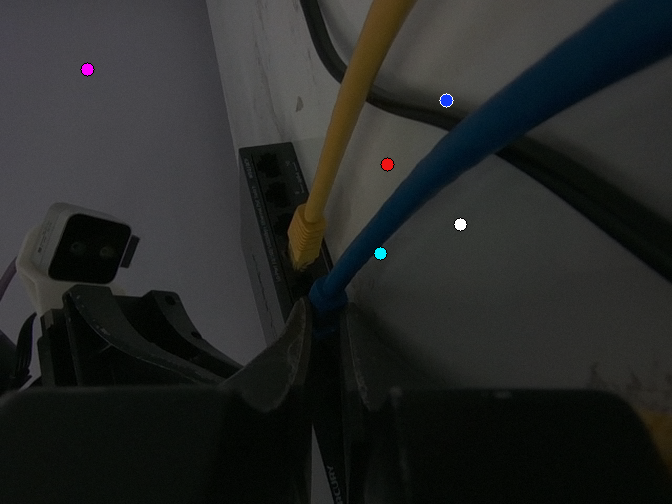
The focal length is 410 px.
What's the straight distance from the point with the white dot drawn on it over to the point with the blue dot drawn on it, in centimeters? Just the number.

2.4

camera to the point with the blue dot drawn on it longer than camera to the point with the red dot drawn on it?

Nope.

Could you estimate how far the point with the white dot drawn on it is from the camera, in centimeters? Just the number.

8.1

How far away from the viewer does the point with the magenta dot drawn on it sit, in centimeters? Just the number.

42.6

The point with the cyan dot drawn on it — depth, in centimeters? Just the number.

12.1

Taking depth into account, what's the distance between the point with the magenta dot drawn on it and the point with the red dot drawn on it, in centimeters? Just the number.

45.3

